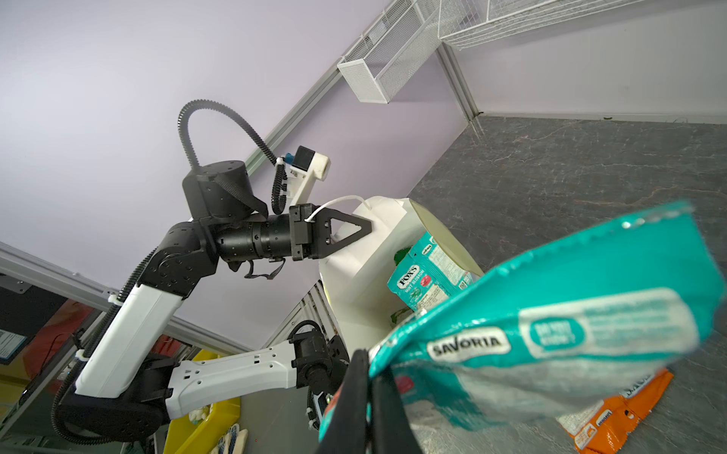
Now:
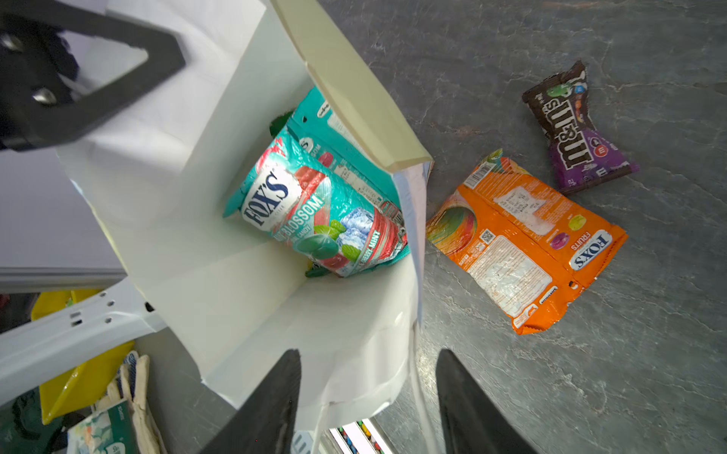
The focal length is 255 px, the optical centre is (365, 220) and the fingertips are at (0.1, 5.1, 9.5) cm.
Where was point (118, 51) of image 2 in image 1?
[350, 226]
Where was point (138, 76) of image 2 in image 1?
[355, 235]
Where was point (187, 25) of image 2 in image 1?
[376, 218]
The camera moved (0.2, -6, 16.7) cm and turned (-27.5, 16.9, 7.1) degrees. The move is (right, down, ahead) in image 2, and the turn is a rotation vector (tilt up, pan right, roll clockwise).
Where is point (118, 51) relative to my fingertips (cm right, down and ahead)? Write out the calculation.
Match in image 1: (350, 226)
Lens distortion: small
Corrected for the turn = (350, 226) rotated by (27.5, -16.9, -7.1) degrees = (255, 98)
Parallax in x = 255 - 118 = 137 px
Pixels from centre = 255 - 365 = -110 px
Depth = (focal length * move right - pixels from centre * move ahead) / parallax = (255 * 0.2 - (-110) * 16.7) / 137 = (51 - (-1837)) / 137 = 1888 / 137 = 13.8 cm
Right of the camera ~ -13.4 cm
Down from the camera ~ -8.5 cm
From the fingertips = (right, down, depth) - fingertips = (-13.4, -8.5, 13.8) - (0.1, 5.1, 9.5) = (-13.5, -13.6, 4.3) cm
Between the fingers? no
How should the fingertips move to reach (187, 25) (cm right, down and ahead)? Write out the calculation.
Match in image 1: (376, 218)
Lens distortion: small
Corrected for the turn = (376, 218) rotated by (27.5, -16.9, -7.1) degrees = (285, 85)
Parallax in x = 285 - 187 = 98 px
Pixels from centre = 285 - 365 = -80 px
Depth = (focal length * move right - pixels from centre * move ahead) / parallax = (255 * 0.2 - (-80) * 16.7) / 98 = (51 - (-1336)) / 98 = 1387 / 98 = 14.2 cm
Right of the camera ~ -10.0 cm
Down from the camera ~ -10.2 cm
From the fingertips = (right, down, depth) - fingertips = (-10.0, -10.2, 14.2) - (0.1, 5.1, 9.5) = (-10.1, -15.3, 4.7) cm
Between the fingers? no
